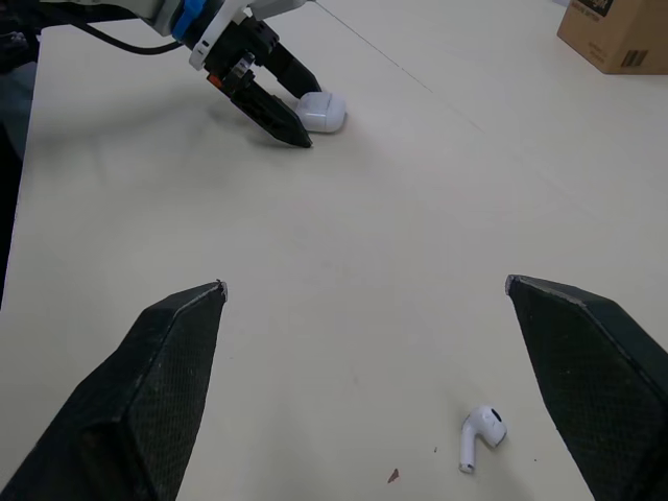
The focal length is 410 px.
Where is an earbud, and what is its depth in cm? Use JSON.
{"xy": [479, 432], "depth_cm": 18.6}
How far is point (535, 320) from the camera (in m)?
0.090
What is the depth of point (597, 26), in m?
0.478
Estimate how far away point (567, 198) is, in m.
0.317
